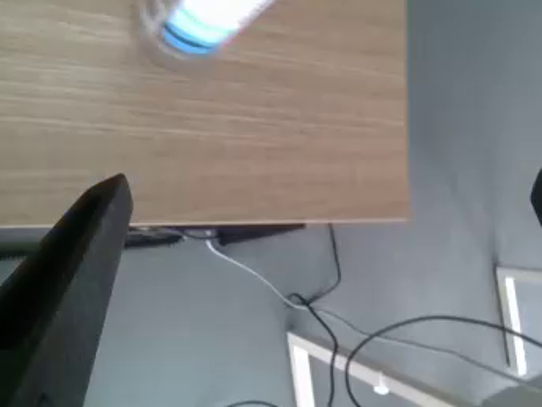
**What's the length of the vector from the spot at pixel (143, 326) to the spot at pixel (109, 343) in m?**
0.08

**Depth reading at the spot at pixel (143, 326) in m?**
1.12

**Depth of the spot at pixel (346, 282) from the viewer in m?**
1.35

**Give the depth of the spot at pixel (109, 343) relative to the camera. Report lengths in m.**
1.08

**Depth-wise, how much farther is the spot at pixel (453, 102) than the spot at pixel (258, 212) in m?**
1.17

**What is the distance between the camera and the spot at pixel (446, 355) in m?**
1.50

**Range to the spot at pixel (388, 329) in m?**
1.34

